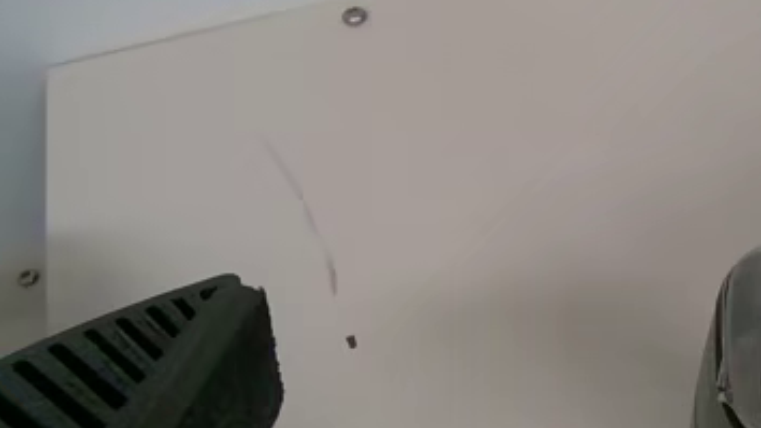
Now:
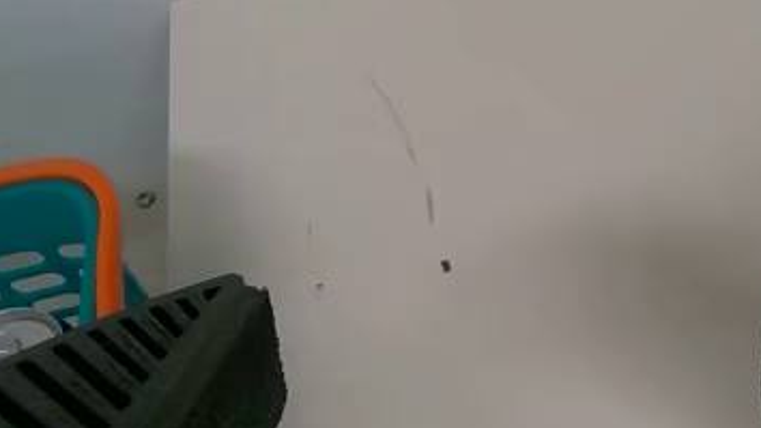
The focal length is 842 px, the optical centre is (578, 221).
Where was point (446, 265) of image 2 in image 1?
[351, 341]
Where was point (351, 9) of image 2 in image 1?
[243, 73]
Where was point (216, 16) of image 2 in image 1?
[97, 84]
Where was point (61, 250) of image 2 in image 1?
out of view
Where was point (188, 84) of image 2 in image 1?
[67, 159]
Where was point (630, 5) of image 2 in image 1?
[534, 59]
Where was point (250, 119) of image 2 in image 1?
[136, 193]
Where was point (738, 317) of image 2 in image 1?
[656, 377]
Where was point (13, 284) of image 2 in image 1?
out of view
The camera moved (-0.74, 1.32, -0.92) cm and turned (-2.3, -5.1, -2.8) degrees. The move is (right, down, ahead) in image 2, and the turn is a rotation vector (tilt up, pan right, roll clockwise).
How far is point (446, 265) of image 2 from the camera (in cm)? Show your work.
Same point in image 1: (351, 341)
Lens distortion: small
Corrected for the turn = (351, 341) rotated by (2.3, 5.1, 2.8) degrees = (426, 296)
Disparity in y = 296 - 265 = 31 px
Pixels from centre = 296 - 221 = 75 px
Depth = (focal length * move down - pixels from centre * move ahead) / disparity = (842 * 1.32 - 75 * (-0.92)) / 31 = (1111.44 - (-69)) / 31 = 1180.44 / 31 = 38.1 cm
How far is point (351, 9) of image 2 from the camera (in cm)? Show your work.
Same point in image 1: (243, 73)
Lens distortion: small
Corrected for the turn = (243, 73) rotated by (2.3, 5.1, 2.8) degrees = (333, 29)
Disparity in y = 29 - 9 = 20 px
Pixels from centre = 29 - 221 = -192 px
Depth = (focal length * move down - pixels from centre * move ahead) / disparity = (842 * 1.32 - (-192) * (-0.92)) / 20 = (1111.44 - 176.64) / 20 = 934.8 / 20 = 46.7 cm
